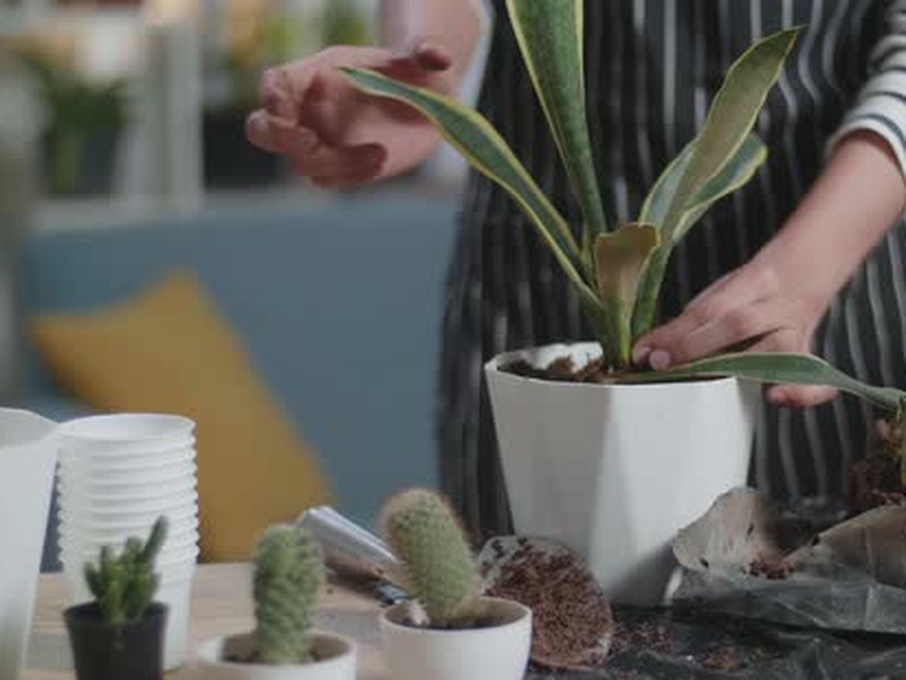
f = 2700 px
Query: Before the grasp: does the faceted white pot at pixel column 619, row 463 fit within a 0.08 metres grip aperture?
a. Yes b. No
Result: b
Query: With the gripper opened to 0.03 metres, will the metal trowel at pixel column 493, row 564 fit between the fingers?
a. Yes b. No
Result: b
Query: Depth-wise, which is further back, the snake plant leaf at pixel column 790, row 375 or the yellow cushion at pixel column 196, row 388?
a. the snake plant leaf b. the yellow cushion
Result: b
